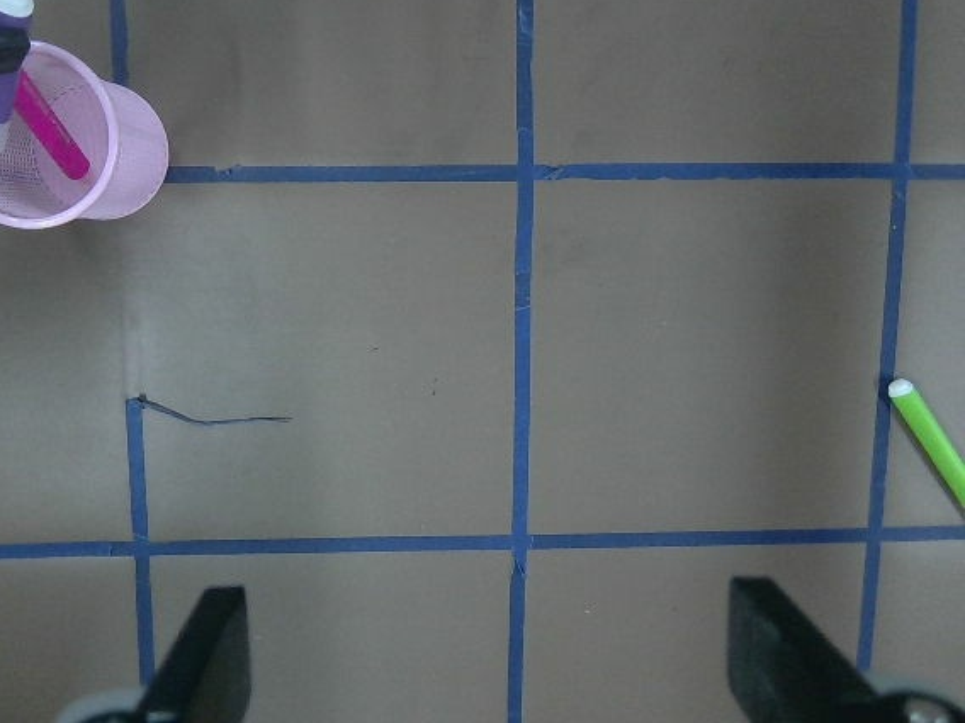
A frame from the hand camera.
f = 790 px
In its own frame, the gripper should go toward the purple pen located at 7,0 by 0.17 m to the left and 0.16 m up.
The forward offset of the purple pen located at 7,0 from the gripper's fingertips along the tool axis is 0.15 m.
